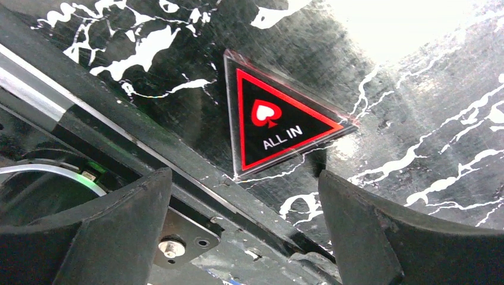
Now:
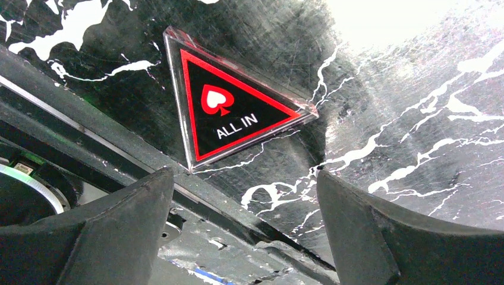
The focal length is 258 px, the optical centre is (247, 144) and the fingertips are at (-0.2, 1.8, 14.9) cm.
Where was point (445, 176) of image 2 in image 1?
[488, 188]
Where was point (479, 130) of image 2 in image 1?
out of view
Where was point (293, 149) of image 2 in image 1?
[333, 160]
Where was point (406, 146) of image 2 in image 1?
[446, 157]
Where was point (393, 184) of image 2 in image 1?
[433, 196]
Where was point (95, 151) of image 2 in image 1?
[148, 161]
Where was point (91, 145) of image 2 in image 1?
[144, 156]
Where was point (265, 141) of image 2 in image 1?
[307, 151]
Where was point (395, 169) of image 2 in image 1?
[435, 180]
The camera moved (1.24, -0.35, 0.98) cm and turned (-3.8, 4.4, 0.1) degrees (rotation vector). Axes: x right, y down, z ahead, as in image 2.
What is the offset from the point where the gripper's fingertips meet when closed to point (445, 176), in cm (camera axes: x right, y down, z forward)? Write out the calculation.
Same point in image 1: (488, 188)
Lens distortion: small
Without the rotation = (488, 188) rotated by (3.8, -4.4, -0.1) degrees = (452, 168)
Disparity in y = 168 - 176 = -8 px, too small to triangulate
Depth ≈ 15.2 cm
Right of the camera ≈ 11.9 cm
Down from the camera ≈ 1.9 cm
From the fingertips = (right, down, depth) - fingertips = (11.9, 1.9, 15.2) - (-0.2, 1.8, 14.9) = (12.1, 0.1, 0.3) cm
Between the fingers? no
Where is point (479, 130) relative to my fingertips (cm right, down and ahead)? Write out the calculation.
Same point in image 1: out of view, so can't triangulate
Depth ≈ 13.0 cm
Right of the camera ≈ 11.9 cm
Down from the camera ≈ -0.7 cm
From the fingertips = (right, down, depth) - fingertips = (11.9, -0.7, 13.0) - (-0.2, 1.8, 14.9) = (12.1, -2.5, -1.9) cm
Between the fingers? no
